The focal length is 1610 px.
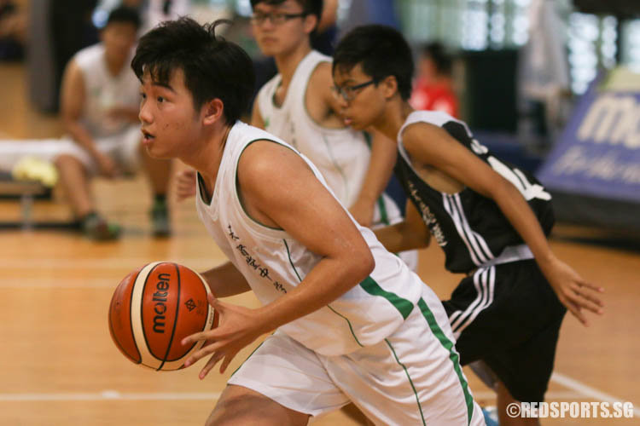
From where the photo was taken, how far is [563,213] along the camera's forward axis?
40.7 feet

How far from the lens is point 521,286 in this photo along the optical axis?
185 inches

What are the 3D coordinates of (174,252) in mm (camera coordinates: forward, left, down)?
(11776, 1065, 290)

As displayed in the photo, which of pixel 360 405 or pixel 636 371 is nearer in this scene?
pixel 360 405

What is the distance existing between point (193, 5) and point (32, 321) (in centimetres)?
1896

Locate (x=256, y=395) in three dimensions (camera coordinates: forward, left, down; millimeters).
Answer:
(3948, 156, 449)

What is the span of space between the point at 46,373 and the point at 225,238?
286cm

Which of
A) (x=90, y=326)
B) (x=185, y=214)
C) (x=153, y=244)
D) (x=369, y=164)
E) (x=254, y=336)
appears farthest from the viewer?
(x=185, y=214)

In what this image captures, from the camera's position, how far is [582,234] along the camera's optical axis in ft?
46.1

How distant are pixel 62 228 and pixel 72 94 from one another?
170 centimetres

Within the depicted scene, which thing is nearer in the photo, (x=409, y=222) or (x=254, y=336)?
(x=254, y=336)

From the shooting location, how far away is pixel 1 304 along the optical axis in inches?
350

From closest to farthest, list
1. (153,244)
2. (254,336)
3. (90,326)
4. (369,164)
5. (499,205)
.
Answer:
(254,336) → (499,205) → (369,164) → (90,326) → (153,244)

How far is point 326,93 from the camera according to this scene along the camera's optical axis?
6.10m

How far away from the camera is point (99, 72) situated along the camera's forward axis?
12912mm

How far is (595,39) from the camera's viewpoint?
82.5 feet

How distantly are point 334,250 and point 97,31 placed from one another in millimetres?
14810

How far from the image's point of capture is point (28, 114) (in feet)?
60.1

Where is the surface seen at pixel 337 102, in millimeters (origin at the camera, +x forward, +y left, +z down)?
(5777, -63, -397)

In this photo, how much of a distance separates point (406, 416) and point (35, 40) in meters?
14.4

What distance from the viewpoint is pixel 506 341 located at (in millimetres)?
4660

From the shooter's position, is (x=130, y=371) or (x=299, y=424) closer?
(x=299, y=424)

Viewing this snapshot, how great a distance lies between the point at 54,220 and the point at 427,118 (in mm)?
10561
